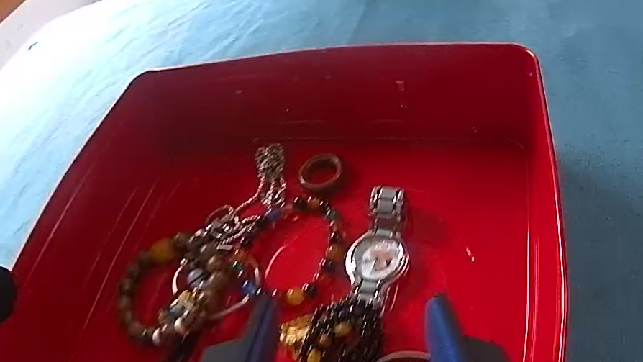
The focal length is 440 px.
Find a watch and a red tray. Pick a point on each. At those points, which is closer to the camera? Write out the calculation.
Watch: at (374, 261), depth ≈ 20.8 cm
Red tray: at (450, 125), depth ≈ 24.2 cm
Comparison: 20.8 < 24.2
Closer to the camera: watch
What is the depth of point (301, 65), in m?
0.236
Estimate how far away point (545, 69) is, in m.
0.275
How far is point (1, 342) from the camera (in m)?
0.166
